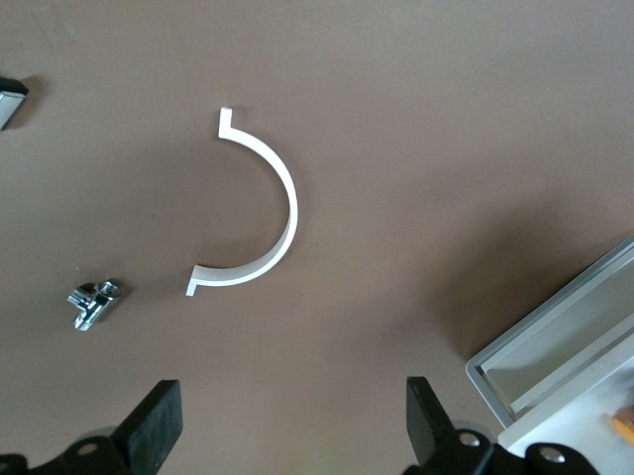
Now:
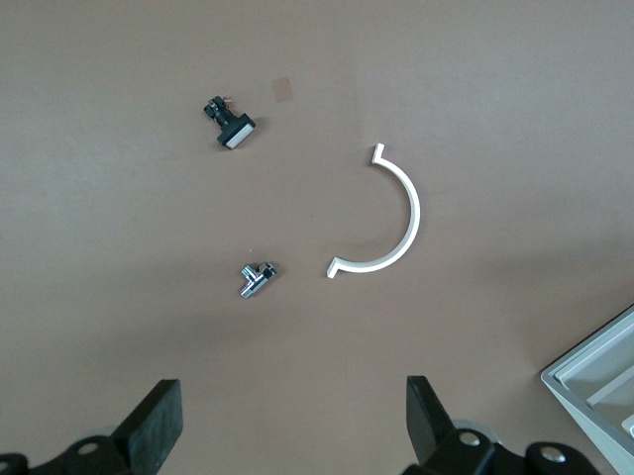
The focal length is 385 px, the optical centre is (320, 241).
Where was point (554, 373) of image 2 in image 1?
[479, 363]
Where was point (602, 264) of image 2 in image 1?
[539, 238]
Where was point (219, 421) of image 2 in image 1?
hidden
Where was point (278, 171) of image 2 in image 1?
[86, 158]
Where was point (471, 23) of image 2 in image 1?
out of view
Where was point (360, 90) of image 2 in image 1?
[184, 20]
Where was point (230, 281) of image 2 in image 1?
[57, 310]
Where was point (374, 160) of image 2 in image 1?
[221, 134]
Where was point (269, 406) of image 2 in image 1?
hidden
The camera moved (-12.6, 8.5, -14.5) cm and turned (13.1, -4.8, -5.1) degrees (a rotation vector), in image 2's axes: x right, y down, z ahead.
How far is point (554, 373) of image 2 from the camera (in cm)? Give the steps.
Same point in image 1: (479, 363)
Lens distortion: small
Corrected for the turn = (479, 363) rotated by (-13.1, 4.8, 5.1) degrees = (522, 496)
Parallax in y = 496 - 373 = 123 px
Pixels from centre = 496 - 241 = 255 px
Depth = (focal length * move down - pixels from centre * move ahead) / parallax = (385 * 8.5 - 255 * (-14.5)) / 123 = (3272.5 - (-3697.5)) / 123 = 6970 / 123 = 56.7 cm
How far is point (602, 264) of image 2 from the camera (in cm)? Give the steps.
Same point in image 1: (539, 238)
Lens distortion: small
Corrected for the turn = (539, 238) rotated by (-13.1, 4.8, 5.1) degrees = (587, 353)
Parallax in y = 353 - 264 = 89 px
Pixels from centre = 353 - 241 = 112 px
Depth = (focal length * move down - pixels from centre * move ahead) / parallax = (385 * 8.5 - 112 * (-14.5)) / 89 = (3272.5 - (-1624)) / 89 = 4896.5 / 89 = 55.0 cm
